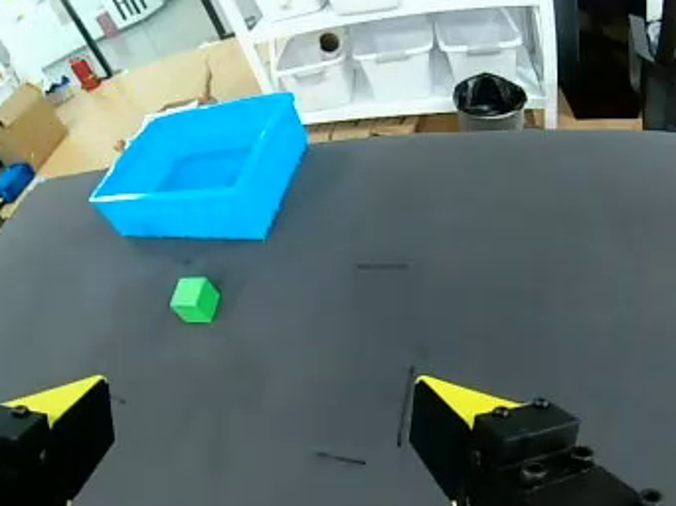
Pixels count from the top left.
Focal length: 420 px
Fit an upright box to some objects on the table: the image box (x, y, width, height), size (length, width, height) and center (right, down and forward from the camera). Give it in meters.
green cube: [170, 277, 49, 47], [0.034, 0.031, 0.026], [-0.125, 0.045, 0.358] m

